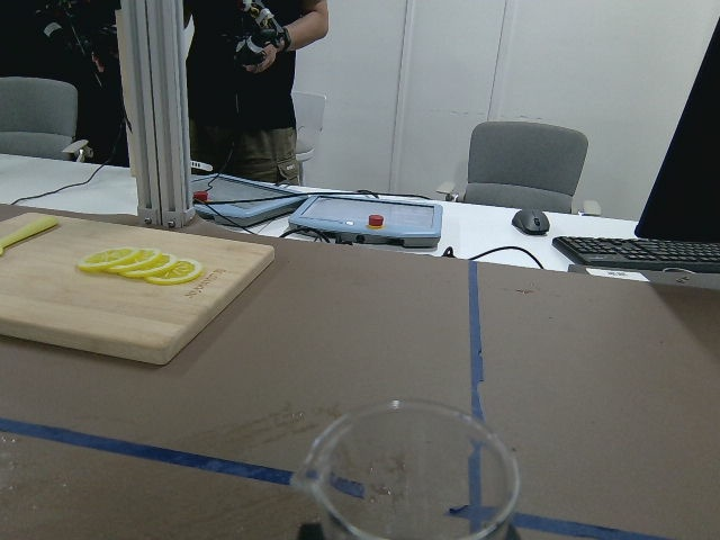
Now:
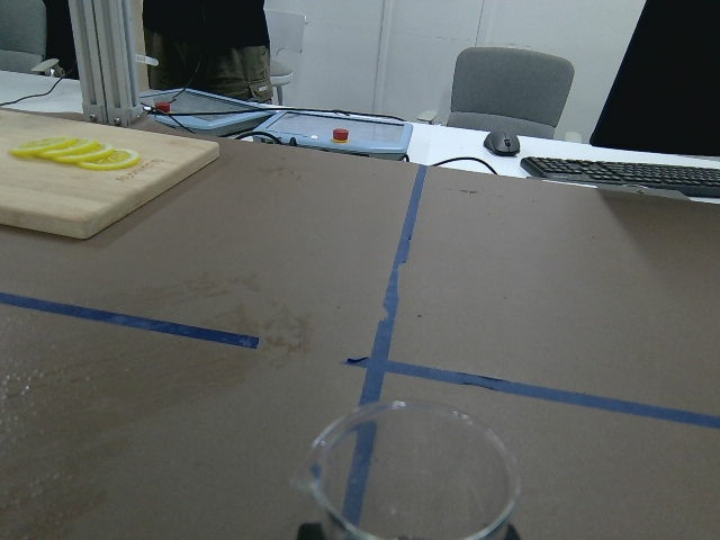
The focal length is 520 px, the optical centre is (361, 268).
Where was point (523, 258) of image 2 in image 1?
[599, 371]
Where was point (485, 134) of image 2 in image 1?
[513, 212]
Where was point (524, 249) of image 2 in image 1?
[597, 360]
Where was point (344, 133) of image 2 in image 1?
[380, 219]
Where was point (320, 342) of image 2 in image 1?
[420, 487]
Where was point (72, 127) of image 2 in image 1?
[131, 234]
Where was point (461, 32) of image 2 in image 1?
[474, 106]
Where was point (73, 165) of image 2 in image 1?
[141, 280]
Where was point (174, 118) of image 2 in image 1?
[212, 207]
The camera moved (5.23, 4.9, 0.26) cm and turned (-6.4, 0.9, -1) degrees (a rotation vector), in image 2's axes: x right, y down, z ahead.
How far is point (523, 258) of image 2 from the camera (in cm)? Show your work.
In image 1: (599, 371)
Lens distortion: small
Without the rotation = (599, 371) rotated by (6.4, -0.9, 1) degrees = (584, 315)
Disparity in x = 584 − 523 = 61 px
Pixels from centre = 584 − 361 = 223 px
Depth = (focal length × move right − pixels from centre × move ahead) / disparity = (520 × 5.23 − 223 × 0.26) / 61 = (2719.6 − 57.98) / 61 = 2661.62 / 61 = 43.6 cm
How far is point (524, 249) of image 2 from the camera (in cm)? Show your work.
In image 1: (597, 360)
Lens distortion: small
Without the rotation = (597, 360) rotated by (6.4, -0.9, 1) degrees = (583, 305)
Disparity in x = 583 − 524 = 59 px
Pixels from centre = 583 − 361 = 222 px
Depth = (focal length × move right − pixels from centre × move ahead) / disparity = (520 × 5.23 − 222 × 0.26) / 59 = (2719.6 − 57.72) / 59 = 2661.88 / 59 = 45.1 cm
